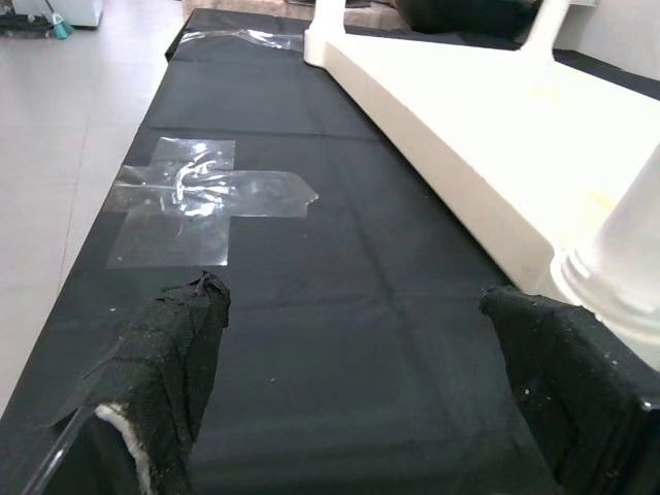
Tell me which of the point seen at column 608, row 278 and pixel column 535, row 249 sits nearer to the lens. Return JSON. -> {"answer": "point seen at column 608, row 278"}
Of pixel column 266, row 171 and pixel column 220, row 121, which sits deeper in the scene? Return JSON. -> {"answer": "pixel column 220, row 121"}
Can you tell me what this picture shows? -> A gripper with two black-wrapped fingers is held over a surface covered in black material with clear tape on it, beside a white object with upright posts and a pale floor to the left.
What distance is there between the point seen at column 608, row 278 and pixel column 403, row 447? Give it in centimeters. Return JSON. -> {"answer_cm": 10.2}
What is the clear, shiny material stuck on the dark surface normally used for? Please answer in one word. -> Sticking
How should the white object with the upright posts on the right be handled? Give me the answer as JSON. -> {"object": "white object with upright posts", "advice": "Grip it firmly by a post or edge, keep it level, and avoid knocking the posts."}
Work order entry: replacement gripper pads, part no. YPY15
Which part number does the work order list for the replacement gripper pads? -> The part number listed is YPY15.
